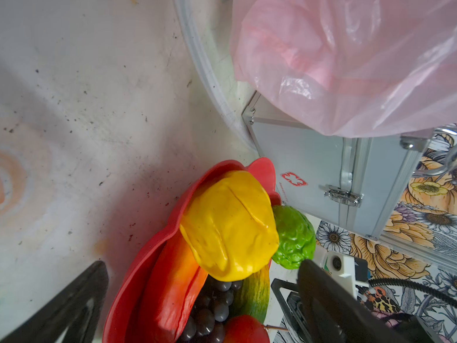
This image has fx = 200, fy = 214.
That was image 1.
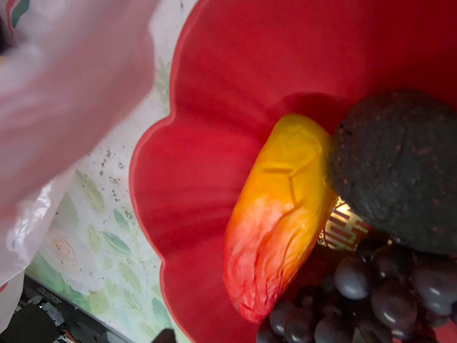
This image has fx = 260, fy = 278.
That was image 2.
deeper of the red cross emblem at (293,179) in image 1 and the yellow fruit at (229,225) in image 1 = red cross emblem
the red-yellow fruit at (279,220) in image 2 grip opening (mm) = 44
